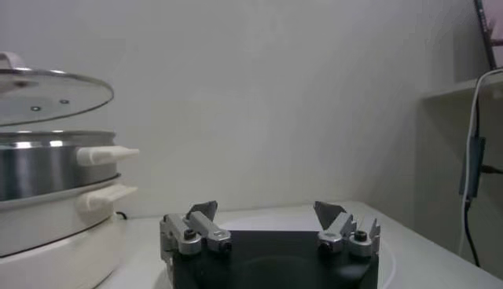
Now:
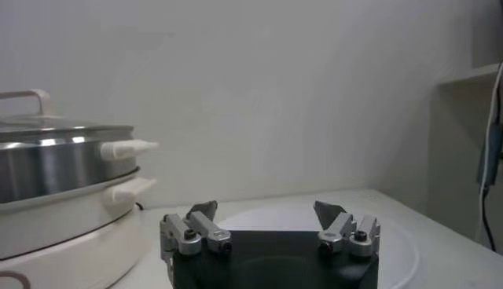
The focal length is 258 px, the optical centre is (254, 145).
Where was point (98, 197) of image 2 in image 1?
[71, 203]
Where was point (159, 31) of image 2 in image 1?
[149, 41]
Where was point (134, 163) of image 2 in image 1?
[114, 170]
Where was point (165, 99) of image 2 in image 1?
[153, 107]
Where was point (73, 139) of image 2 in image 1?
[50, 143]
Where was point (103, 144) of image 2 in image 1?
[79, 149]
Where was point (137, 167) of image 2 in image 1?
[118, 174]
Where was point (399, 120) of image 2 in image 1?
[385, 132]
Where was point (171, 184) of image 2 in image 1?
[157, 193]
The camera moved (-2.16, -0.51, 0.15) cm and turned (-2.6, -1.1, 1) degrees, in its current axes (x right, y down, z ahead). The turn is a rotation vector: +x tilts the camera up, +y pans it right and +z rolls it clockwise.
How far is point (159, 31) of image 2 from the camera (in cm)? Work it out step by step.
Same point in image 1: (149, 41)
Lens distortion: small
Corrected for the turn = (149, 41) rotated by (2.6, 1.1, -1) degrees = (151, 30)
Disparity in x = 151 - 159 = -8 px, too small to triangulate
Depth by eye ≈ 66.5 cm
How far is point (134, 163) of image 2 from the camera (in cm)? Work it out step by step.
Same point in image 1: (114, 170)
Lens distortion: small
Corrected for the turn = (114, 170) rotated by (2.6, 1.1, -1) degrees = (121, 160)
Disparity in x = 121 - 134 = -13 px
Pixels from centre = 121 - 254 = -133 px
Depth = (focal length * move right - pixels from centre * move ahead) / disparity = (258 * (-2.16) - (-133) * 0.15) / (-13) = (-557.28 - (-19.95)) / (-13) = -537.33 / (-13) = 41.3 cm
